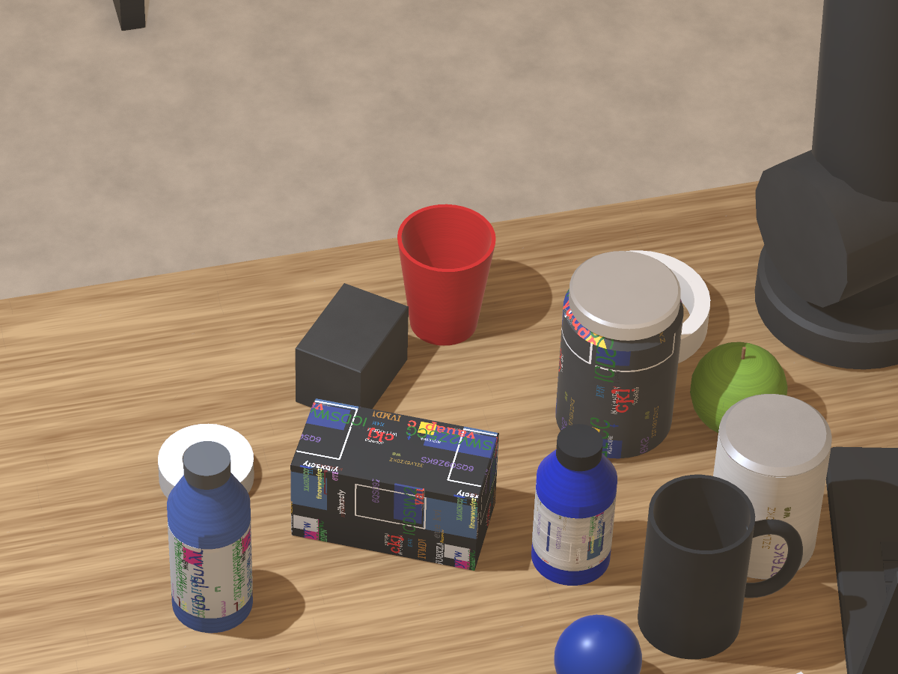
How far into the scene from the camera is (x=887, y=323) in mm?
2292

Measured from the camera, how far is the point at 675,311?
7.100 ft

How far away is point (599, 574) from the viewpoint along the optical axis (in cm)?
216.1

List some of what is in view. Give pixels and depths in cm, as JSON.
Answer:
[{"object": "bottle", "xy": [209, 542], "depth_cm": 205.7}]

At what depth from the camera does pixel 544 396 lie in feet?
7.483

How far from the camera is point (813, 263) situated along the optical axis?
226.2 centimetres

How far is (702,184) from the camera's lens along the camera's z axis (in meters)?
3.851

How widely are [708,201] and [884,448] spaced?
0.283 metres

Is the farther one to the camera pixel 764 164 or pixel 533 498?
pixel 764 164

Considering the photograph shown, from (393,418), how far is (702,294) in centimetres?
28.4

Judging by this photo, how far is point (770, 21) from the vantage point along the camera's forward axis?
13.353 ft

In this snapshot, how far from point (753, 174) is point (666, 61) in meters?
0.225

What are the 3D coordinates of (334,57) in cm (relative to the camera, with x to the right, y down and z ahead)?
(-14.1, -34.6, 399.8)

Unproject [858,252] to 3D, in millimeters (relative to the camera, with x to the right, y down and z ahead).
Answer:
(282, -59, 2225)

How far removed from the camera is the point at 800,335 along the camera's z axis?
7.544ft

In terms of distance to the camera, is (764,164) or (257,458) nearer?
(257,458)

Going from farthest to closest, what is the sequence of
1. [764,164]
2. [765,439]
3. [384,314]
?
[764,164] > [384,314] > [765,439]

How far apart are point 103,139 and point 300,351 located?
169.5 cm
